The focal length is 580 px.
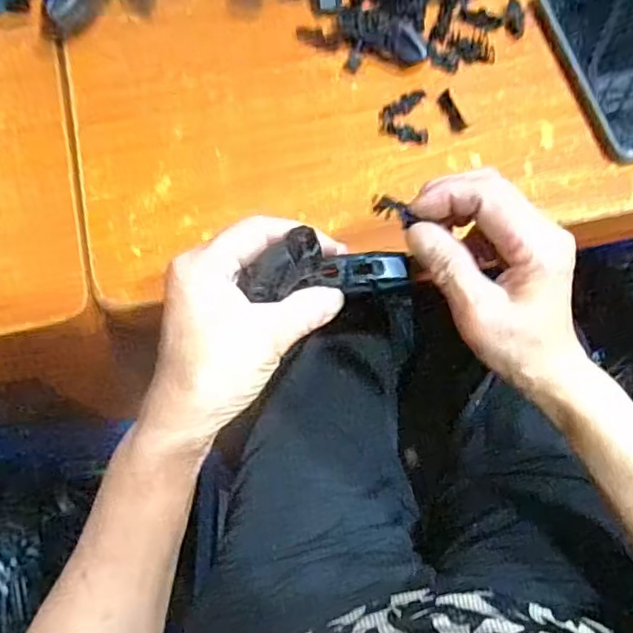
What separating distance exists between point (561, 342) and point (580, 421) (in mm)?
48

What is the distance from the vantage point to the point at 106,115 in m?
0.487

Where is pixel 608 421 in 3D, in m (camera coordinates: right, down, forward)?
(0.168, 0.061, 0.311)

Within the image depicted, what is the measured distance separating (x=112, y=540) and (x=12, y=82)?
1.209ft

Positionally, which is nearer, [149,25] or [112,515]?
[112,515]

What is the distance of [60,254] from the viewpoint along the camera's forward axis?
436 millimetres

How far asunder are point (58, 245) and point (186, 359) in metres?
0.180

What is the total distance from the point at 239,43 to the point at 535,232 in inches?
12.17

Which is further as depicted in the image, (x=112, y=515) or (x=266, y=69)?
(x=266, y=69)

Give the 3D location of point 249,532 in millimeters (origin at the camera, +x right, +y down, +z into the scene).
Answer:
(-51, 173, 444)

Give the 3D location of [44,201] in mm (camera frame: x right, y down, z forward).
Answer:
(-183, -71, 457)

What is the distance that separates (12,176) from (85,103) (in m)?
0.077

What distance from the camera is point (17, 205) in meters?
0.459

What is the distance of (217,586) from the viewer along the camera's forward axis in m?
0.426

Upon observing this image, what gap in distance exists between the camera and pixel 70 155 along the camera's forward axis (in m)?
0.474

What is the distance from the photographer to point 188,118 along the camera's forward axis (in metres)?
0.480

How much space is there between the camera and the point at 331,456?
46.9 cm

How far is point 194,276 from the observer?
0.320 meters

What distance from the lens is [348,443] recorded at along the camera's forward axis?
47.5 cm

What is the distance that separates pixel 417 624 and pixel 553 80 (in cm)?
40.7
